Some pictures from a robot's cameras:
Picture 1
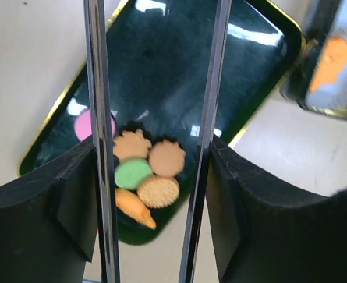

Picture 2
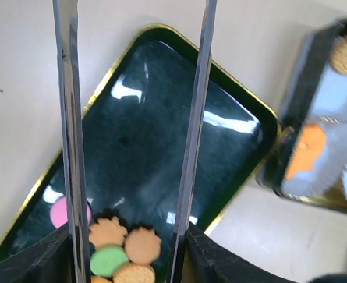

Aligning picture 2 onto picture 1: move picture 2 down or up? up
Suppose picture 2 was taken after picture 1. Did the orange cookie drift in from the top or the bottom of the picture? the top
